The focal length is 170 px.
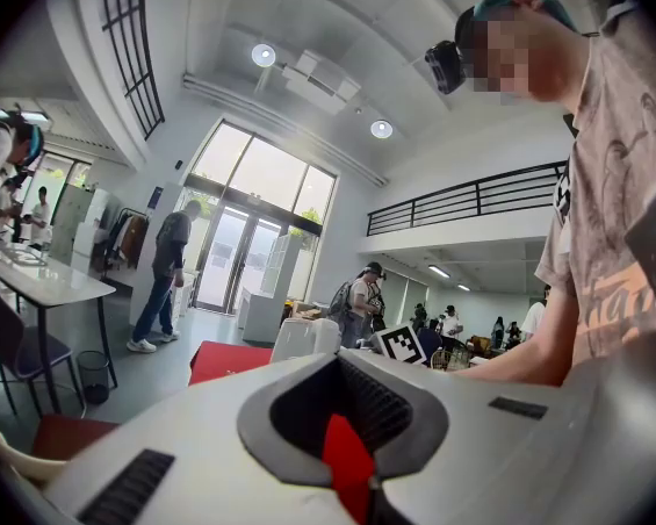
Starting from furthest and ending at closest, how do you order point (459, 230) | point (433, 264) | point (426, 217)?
point (433, 264) → point (426, 217) → point (459, 230)

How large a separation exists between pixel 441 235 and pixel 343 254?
2.084 m

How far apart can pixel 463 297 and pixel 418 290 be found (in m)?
1.465

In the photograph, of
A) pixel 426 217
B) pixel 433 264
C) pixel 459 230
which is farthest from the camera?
pixel 433 264

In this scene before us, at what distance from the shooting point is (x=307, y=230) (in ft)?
12.314

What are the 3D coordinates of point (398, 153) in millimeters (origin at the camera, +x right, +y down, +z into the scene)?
(1807, -2802, 3935)

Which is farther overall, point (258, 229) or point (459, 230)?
point (258, 229)

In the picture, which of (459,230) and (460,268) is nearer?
(459,230)

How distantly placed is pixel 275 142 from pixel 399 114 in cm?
278.5

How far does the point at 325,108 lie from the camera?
2.941 metres

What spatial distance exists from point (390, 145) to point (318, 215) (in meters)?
2.631

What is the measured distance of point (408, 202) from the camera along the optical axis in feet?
11.440

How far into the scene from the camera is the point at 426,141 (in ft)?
10.968

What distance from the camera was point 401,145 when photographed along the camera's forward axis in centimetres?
377.7

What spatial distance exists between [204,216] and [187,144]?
4.593 ft

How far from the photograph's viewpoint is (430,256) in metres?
3.403

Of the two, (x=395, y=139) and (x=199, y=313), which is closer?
(x=199, y=313)

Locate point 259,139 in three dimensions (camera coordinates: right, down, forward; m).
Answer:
(-1.496, -2.701, 3.279)

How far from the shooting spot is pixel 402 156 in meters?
3.860

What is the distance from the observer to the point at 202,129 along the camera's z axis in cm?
243.6

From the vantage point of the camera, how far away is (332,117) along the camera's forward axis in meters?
3.384

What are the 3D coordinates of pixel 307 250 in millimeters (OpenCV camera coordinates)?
(-455, -269, 3803)

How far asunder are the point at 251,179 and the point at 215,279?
82.74 inches
